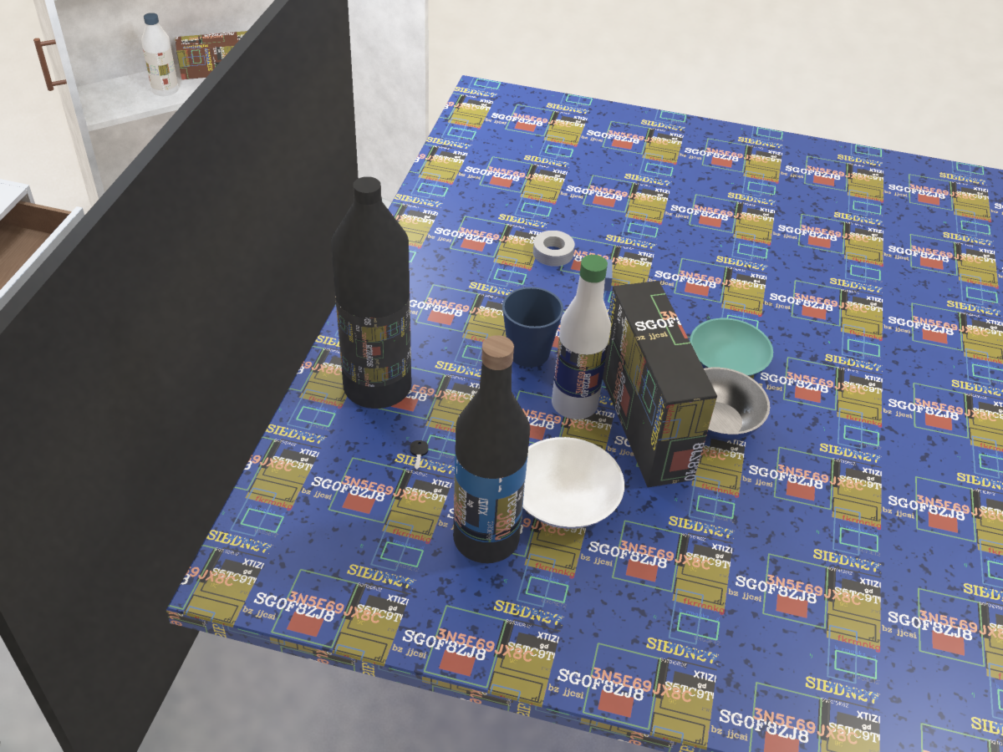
The depth at the bottle @ (491, 461) is 1.1 m.
Ranking the box @ (657, 384) and the cup @ (532, 314) by depth, the farther comes out as the cup.
The Euclidean distance from point (470, 50) to the box @ (657, 384) measures 2.3 m.
